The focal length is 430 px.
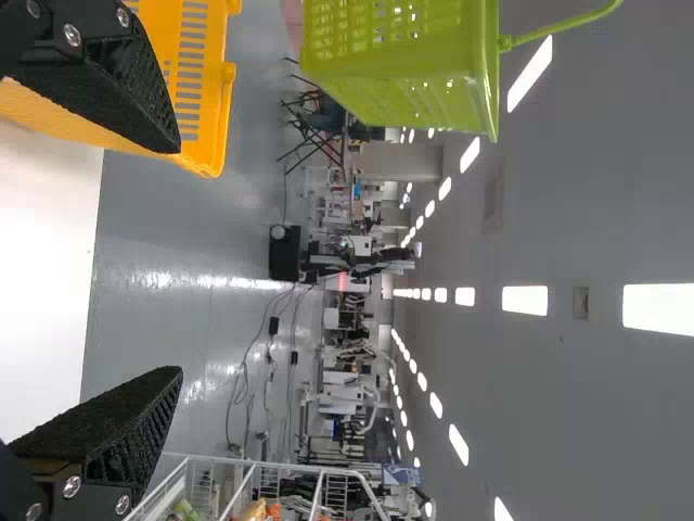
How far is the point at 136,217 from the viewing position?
193.8 centimetres

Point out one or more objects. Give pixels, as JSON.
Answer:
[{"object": "green basket", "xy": [395, 71]}]

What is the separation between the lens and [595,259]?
3132mm

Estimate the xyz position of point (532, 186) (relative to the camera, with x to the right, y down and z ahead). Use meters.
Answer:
(1.858, -0.739, 4.370)

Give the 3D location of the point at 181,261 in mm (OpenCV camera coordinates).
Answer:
(-972, 17, 2437)

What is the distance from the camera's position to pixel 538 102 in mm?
4333

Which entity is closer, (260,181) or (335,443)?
(260,181)

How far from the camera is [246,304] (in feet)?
12.44

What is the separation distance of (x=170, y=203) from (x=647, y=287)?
275.3 cm

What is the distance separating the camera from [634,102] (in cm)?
276.8

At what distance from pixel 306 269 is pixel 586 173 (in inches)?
111.83

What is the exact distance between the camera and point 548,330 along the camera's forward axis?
3848 millimetres

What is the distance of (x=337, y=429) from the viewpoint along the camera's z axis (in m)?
8.31

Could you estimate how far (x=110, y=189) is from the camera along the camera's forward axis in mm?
1737

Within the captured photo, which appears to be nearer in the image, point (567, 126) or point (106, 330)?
point (106, 330)

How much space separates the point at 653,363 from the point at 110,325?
285.7 centimetres

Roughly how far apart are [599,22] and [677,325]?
241.7cm

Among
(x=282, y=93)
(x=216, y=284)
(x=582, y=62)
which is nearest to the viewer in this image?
(x=216, y=284)
